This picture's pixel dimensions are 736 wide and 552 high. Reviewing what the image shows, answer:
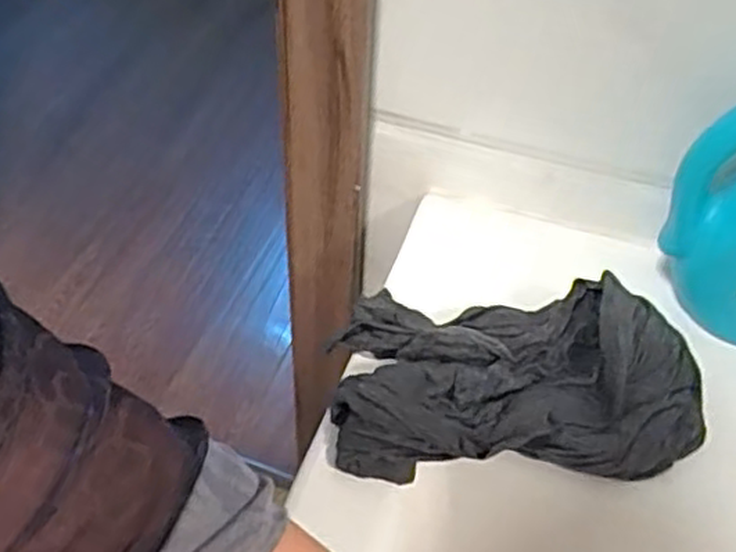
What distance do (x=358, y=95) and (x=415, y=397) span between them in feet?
0.701

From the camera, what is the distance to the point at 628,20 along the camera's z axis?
1.913ft

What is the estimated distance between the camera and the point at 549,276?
594 mm

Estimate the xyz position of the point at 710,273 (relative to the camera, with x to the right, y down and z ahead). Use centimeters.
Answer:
(20.1, -0.1, 48.0)

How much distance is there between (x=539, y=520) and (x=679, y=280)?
6.73 inches

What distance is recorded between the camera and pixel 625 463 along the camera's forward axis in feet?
1.442

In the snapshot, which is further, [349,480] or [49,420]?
[349,480]

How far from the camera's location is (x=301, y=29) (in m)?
0.500

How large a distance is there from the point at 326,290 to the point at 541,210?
0.196m

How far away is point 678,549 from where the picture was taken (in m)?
0.449

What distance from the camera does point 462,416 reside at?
433 millimetres

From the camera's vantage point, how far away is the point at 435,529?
17.39 inches

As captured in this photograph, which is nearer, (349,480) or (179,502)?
(179,502)

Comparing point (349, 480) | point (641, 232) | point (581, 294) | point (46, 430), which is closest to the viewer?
point (46, 430)

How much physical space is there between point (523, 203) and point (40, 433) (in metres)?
0.417

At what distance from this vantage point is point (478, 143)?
0.545 m

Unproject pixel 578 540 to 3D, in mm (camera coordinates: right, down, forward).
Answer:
(116, 145, 446)

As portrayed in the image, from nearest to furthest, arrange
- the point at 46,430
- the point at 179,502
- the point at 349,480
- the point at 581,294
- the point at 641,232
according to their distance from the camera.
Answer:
the point at 46,430 → the point at 179,502 → the point at 349,480 → the point at 581,294 → the point at 641,232

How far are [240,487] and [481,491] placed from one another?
0.718ft

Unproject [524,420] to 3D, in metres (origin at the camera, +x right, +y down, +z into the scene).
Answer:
(0.084, 0.078, 0.435)

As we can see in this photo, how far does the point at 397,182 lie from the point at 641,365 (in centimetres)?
22.5

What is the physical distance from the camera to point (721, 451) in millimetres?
471

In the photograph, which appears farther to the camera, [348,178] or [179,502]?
[348,178]
